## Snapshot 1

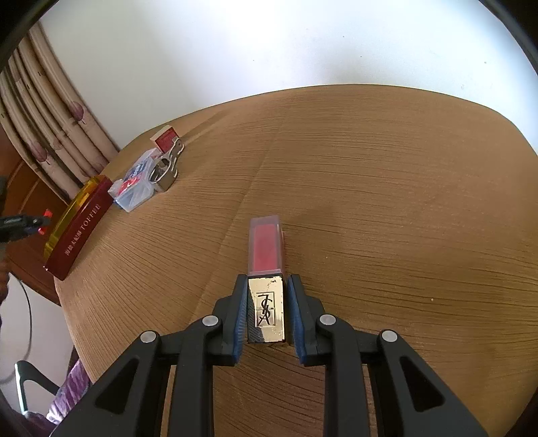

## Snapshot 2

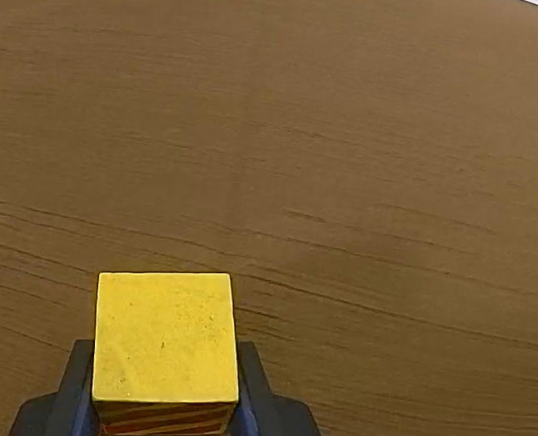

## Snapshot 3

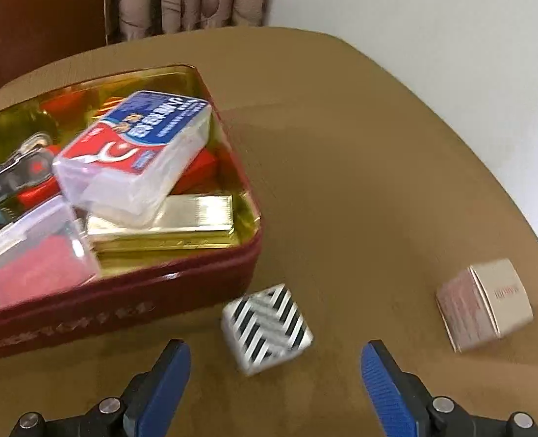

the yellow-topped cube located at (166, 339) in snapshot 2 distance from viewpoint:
98 mm
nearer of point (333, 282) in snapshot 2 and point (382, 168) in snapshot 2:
Point (333, 282) in snapshot 2
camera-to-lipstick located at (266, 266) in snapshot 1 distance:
111 mm
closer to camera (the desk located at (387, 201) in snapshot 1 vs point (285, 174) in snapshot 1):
The desk located at (387, 201) in snapshot 1
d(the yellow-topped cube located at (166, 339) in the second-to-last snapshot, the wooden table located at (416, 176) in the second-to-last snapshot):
125 mm
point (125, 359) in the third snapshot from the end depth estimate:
49 mm
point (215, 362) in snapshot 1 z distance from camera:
64 mm
